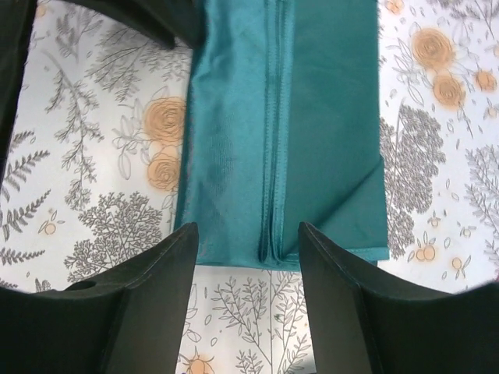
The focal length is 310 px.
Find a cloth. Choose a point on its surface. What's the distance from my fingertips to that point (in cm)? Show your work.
Where the fingertips would meet: pixel (246, 229), depth: about 14.9 cm
Cloth: pixel (274, 122), depth: about 23.9 cm
Forward = object depth - fingertip depth = 23.9 - 14.9 = 9.0 cm
Right of the fingertips: about 2.1 cm
Down from the fingertips: about -7.2 cm
Distance = sqrt(forward^2 + right^2 + down^2) = sqrt(9.0^2 + 2.1^2 + (-7.2)^2) = 11.7 cm
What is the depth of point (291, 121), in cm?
24.0
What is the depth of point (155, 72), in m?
0.243
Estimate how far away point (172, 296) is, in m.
0.101
